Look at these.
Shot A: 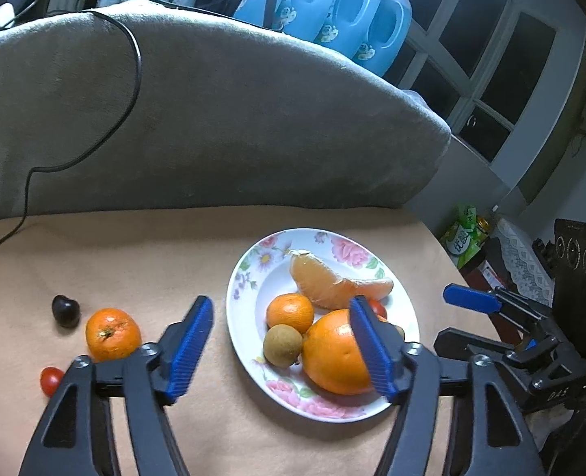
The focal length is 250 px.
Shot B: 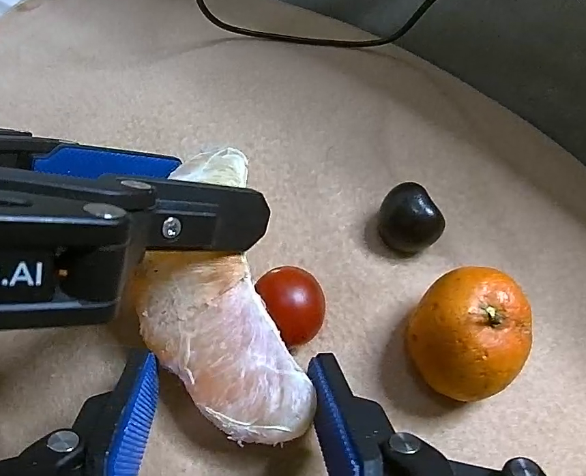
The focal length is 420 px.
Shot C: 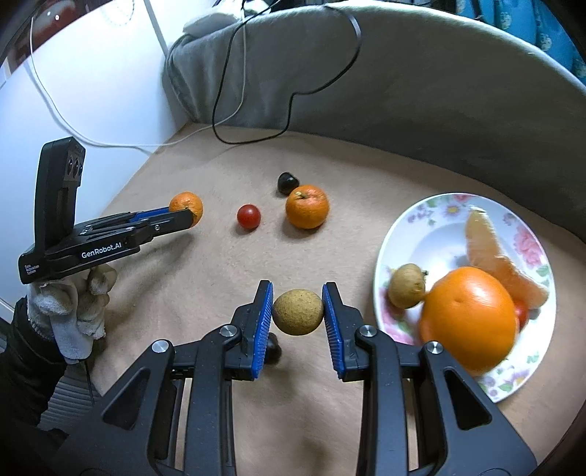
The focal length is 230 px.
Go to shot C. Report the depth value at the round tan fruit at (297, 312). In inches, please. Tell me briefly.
4.2 inches.

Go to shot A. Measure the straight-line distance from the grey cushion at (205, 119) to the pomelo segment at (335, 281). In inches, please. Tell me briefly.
Estimated: 6.9 inches.

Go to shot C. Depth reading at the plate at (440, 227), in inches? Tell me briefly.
Close to 6.7 inches.

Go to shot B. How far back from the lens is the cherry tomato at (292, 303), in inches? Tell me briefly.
Close to 4.8 inches.

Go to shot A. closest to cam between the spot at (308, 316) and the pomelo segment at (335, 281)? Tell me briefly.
The nearer one is the spot at (308, 316).

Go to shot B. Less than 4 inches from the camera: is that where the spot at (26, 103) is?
no

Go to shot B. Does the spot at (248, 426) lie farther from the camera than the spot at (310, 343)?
no

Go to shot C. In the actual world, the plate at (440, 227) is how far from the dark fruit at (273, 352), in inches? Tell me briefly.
I get 6.7 inches.

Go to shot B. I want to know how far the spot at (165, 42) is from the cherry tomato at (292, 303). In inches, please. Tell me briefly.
roughly 7.2 inches

